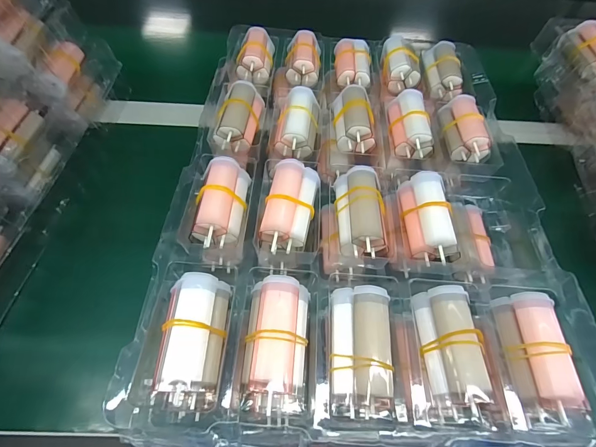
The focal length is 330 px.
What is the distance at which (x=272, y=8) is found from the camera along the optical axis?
1546mm

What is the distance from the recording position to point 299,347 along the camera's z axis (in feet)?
0.636

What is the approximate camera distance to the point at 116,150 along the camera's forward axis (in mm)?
368

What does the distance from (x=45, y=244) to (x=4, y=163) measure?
7.1 cm

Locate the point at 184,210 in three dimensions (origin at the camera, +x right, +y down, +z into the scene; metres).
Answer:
(-0.085, -0.010, 0.248)

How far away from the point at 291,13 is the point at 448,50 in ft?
4.790

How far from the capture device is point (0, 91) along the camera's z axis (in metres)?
0.261

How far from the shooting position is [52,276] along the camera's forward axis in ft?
0.939

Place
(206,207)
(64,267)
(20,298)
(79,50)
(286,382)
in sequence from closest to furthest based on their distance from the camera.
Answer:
1. (286,382)
2. (206,207)
3. (20,298)
4. (64,267)
5. (79,50)

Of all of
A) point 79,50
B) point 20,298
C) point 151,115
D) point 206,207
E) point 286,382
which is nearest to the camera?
point 286,382

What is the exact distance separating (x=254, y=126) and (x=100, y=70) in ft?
0.641

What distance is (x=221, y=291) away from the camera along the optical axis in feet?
0.685

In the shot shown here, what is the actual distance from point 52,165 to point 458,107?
39.2 cm

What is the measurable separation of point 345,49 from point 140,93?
1298 millimetres

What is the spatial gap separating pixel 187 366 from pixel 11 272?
0.188 m

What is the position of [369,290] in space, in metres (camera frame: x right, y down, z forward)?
(0.044, 0.041, 0.203)

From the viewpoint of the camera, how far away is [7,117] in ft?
0.875

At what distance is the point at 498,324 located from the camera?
211 millimetres

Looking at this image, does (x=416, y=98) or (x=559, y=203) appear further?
(x=559, y=203)

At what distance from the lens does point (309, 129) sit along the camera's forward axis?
292 mm

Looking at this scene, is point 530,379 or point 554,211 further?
point 554,211

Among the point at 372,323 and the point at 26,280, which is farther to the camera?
the point at 26,280

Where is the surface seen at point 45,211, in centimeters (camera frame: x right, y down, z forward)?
(-22.3, -1.0, 29.1)
